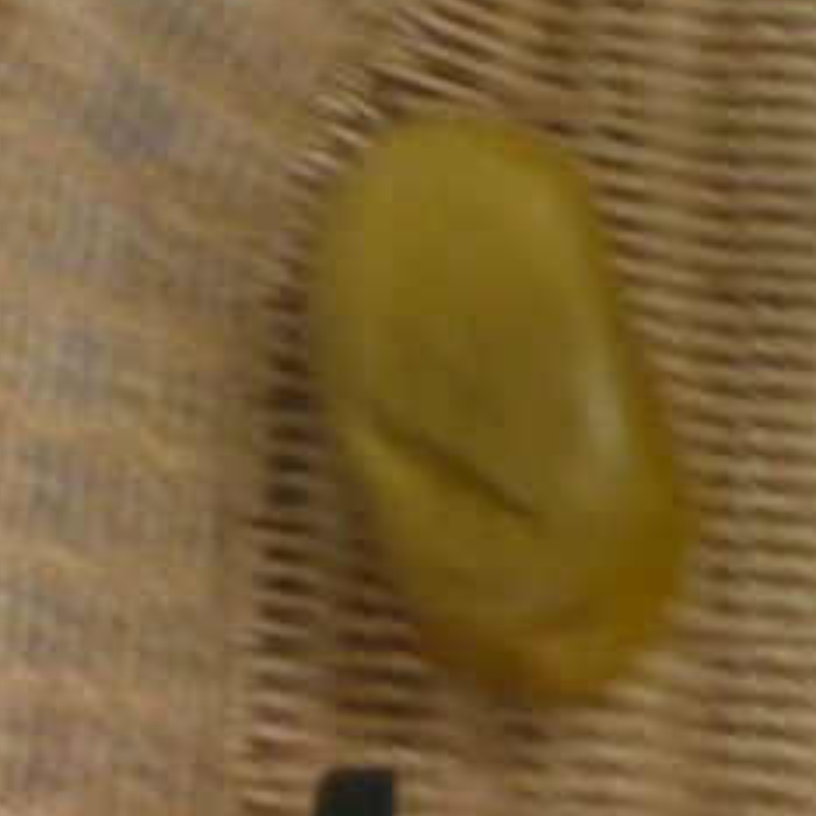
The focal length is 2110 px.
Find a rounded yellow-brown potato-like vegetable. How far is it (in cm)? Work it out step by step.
Position in the image: (485, 376)
Edges: (400, 131), (589, 688)
Apparent span = sqrt((589 - 400)^2 + (688 - 131)^2) = 588 px
Actual span ≈ 8.8 cm
Depth = focal length * actual span / apparent span = 2110 * 8.8 / 588 = 31.6 cm
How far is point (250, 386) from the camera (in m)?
0.37
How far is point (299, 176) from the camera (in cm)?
37.8
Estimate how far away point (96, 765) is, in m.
0.35
